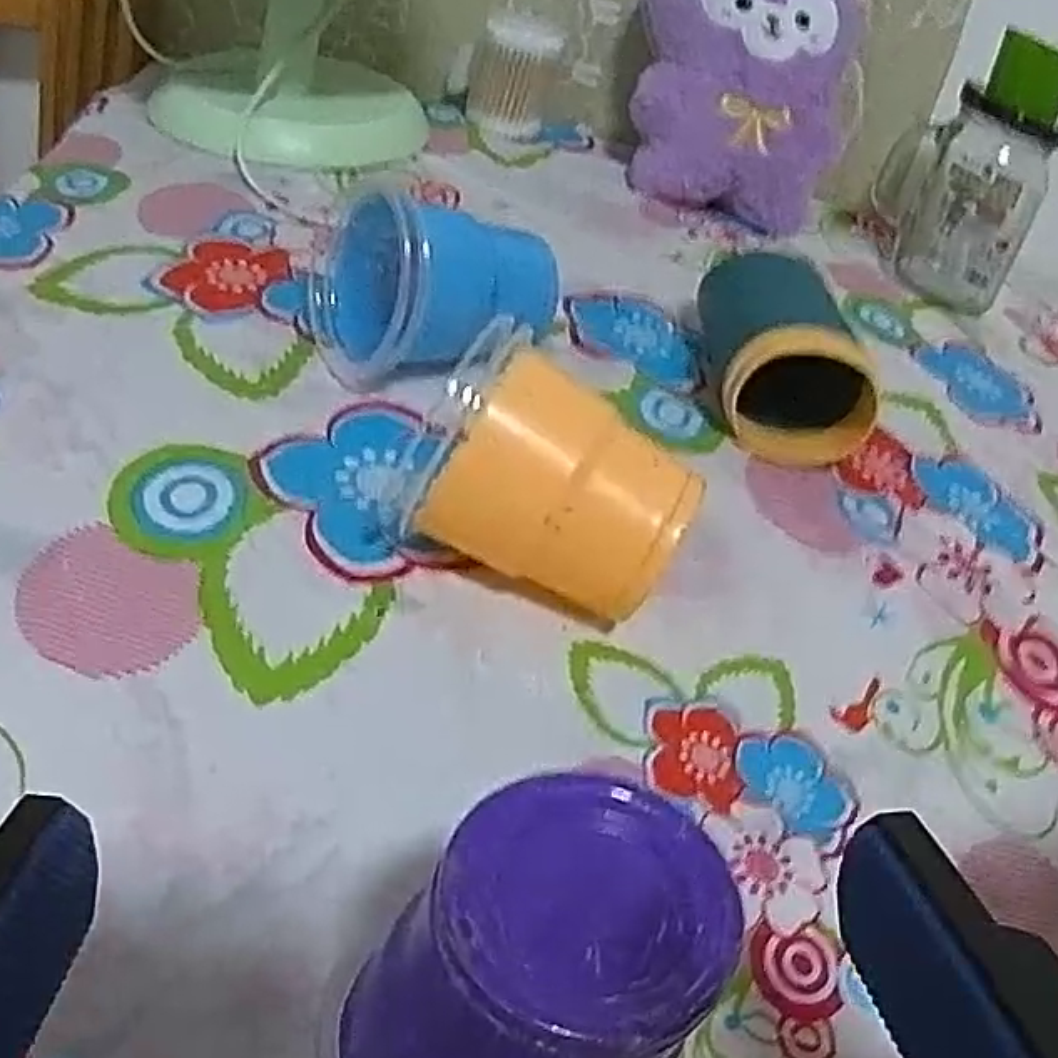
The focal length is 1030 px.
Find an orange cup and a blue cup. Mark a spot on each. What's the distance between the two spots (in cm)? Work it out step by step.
Orange cup: pixel (529, 472), depth ≈ 29.0 cm
Blue cup: pixel (408, 291), depth ≈ 35.8 cm
Difference across the image ≈ 7.7 cm
Depth difference = 35.8 - 29.0 = 6.8 cm
Distance = √(difference across the image² + depth difference²) = √(7.7² + 6.8²) = 10.3 cm
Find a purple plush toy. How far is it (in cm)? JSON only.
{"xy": [751, 12], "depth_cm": 55.5}
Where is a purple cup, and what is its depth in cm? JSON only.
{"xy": [575, 933], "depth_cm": 15.5}
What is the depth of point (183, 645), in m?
0.283
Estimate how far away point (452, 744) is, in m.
0.276
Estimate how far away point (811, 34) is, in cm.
56.0
